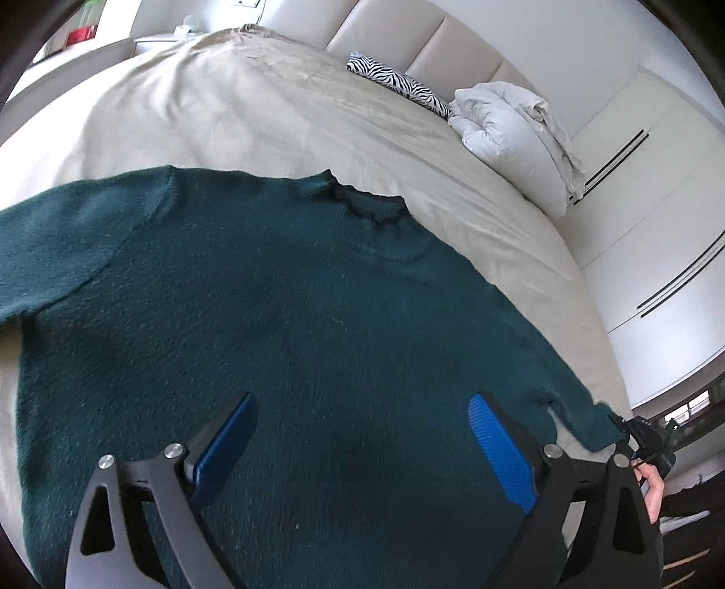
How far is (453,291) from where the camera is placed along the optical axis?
0.300 meters

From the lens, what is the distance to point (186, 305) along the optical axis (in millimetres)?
143

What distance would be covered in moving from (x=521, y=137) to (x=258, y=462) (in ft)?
3.941

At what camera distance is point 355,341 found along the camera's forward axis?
7.73 inches

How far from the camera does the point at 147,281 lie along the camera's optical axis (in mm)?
135

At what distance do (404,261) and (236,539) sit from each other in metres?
0.267

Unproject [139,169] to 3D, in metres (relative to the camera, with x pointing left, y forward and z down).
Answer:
(0.204, 0.173, -0.135)

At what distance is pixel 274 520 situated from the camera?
10.8cm

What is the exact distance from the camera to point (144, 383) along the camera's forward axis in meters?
0.109

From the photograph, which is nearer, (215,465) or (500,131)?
(215,465)

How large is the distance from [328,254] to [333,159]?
0.625ft

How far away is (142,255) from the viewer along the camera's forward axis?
0.457ft

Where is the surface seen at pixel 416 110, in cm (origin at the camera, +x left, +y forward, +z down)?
(-24.3, 94.4, -86.8)

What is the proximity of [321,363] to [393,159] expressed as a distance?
1.340ft

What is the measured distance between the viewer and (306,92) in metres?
0.465

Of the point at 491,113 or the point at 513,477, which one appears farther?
the point at 491,113

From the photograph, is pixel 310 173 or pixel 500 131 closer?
pixel 310 173
